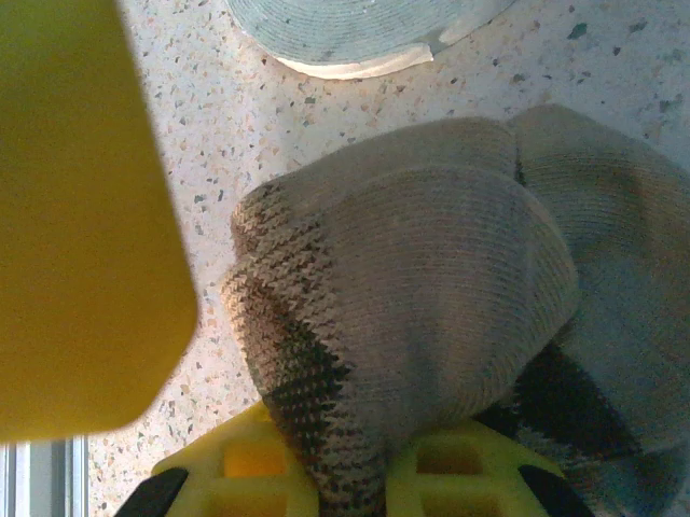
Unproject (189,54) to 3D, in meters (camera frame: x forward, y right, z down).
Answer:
(0.160, -0.060, -0.080)

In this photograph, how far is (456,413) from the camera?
0.217 feet

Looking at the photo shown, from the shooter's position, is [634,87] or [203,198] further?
[203,198]

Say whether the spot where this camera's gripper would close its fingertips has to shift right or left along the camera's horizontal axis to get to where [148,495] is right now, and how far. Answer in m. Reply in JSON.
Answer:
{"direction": "left", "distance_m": 0.028}

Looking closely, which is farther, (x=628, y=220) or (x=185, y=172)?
(x=185, y=172)

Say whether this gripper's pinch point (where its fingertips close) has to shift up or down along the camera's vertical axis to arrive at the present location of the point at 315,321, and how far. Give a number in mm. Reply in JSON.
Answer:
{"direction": "up", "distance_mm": 26}

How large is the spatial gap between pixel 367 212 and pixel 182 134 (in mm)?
122

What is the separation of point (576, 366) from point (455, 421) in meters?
0.036

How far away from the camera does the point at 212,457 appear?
0.215ft

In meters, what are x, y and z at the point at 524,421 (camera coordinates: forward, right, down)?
(0.088, 0.037, 0.033)

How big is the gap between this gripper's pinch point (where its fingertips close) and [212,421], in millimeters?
72

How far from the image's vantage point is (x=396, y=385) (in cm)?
6.1

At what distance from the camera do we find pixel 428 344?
0.063m

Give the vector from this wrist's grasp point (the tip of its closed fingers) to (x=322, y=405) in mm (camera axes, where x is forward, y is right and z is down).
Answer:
(-33, -5, -14)

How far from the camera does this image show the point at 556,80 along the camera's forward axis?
0.332 ft

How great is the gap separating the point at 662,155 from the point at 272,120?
0.353ft

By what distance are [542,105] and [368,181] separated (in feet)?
0.206

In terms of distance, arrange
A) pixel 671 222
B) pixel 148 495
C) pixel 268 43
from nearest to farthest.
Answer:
pixel 148 495, pixel 671 222, pixel 268 43

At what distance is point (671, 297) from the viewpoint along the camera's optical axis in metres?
0.085

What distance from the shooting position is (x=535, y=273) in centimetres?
6.6

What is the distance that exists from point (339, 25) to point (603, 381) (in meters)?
0.112

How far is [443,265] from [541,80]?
0.226 feet

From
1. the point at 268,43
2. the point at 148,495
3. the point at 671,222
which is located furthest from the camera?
the point at 268,43

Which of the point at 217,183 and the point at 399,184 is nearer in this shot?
the point at 399,184

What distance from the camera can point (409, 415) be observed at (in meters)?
0.062

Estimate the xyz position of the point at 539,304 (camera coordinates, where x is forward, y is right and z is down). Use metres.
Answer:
(0.067, 0.031, 0.007)

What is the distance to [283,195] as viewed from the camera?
7.5cm
